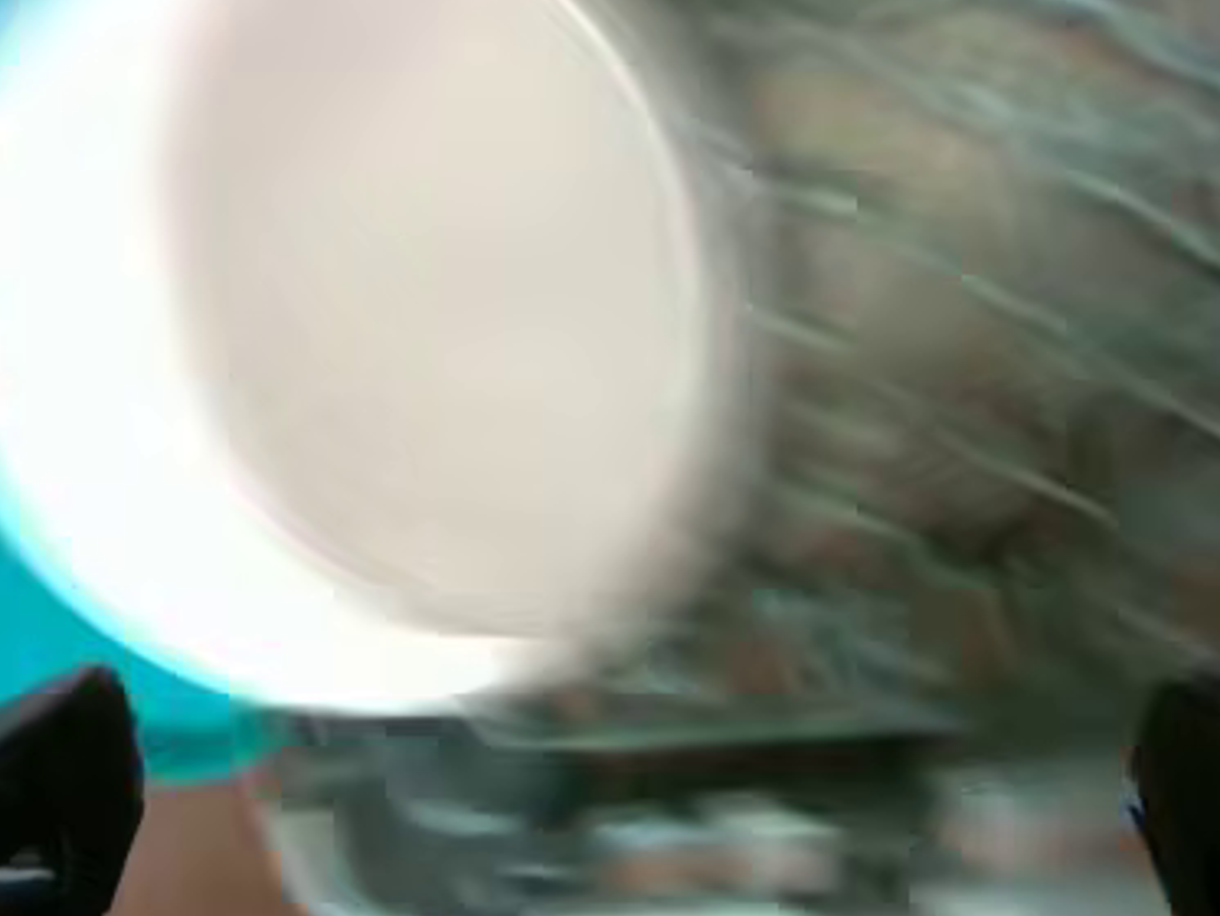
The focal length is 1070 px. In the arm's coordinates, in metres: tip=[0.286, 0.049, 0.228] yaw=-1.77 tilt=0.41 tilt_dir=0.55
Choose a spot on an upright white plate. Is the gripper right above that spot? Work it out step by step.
Upright white plate: at (338, 279)
Spot straight below the gripper: (865, 357)
Gap right in the image ≈ -0.084 m
Gap up in the image ≈ 0.031 m
Image right, in the arm's axes = (cos(yaw), sin(yaw)) = (cos(-1.77), sin(-1.77)) = (-0.198, -0.980)
Image up, in the arm's axes = (-sin(yaw), cos(yaw)) = (0.980, -0.198)
Move = gap right × image right + gap up × image up = -0.084 × (-0.198, -0.980) + 0.031 × (0.980, -0.198) = (0.047, 0.076) m
New position = tip + move = (0.286, 0.049) + (0.047, 0.076) = (0.333, 0.125) m
Distance to move = √(0.047² + 0.076²) = 0.089 m
Lined up (within 0.02 m)? 0.089 ≥ 0.02, so no
